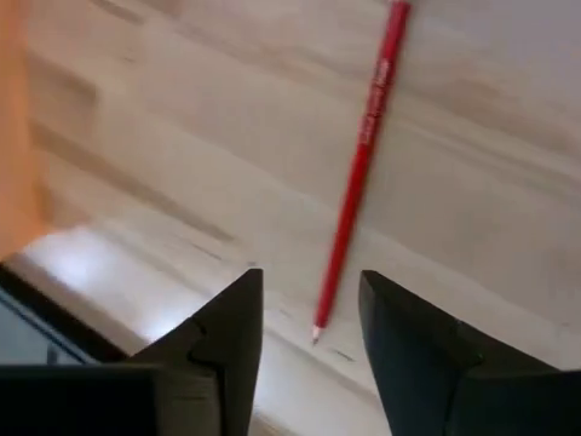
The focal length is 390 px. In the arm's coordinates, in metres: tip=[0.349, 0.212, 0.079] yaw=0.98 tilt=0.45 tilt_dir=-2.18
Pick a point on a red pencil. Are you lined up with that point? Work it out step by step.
Red pencil: at (334, 260)
Going straight down, the gripper lands at: (386, 205)
Error right in the image ≈ -0.023 m
Error up in the image ≈ -0.032 m
Image right, in the arm's axes = (cos(yaw), sin(yaw)) = (cos(0.98), sin(0.98)) = (0.557, 0.830)
Image up, in the arm's axes = (-sin(yaw), cos(yaw)) = (-0.830, 0.557)
Move = error right · image right + error up · image up = -0.023 · (0.557, 0.830) + (-0.032) · (-0.830, 0.557) = (0.014, -0.037) m
New position = tip + move = (0.349, 0.212) + (0.014, -0.037) = (0.363, 0.175) m
Length of the move = √(0.014² + (-0.037)²) = 0.040 m
Lined up (within 0.02 m)? 0.040 ≥ 0.02, so no
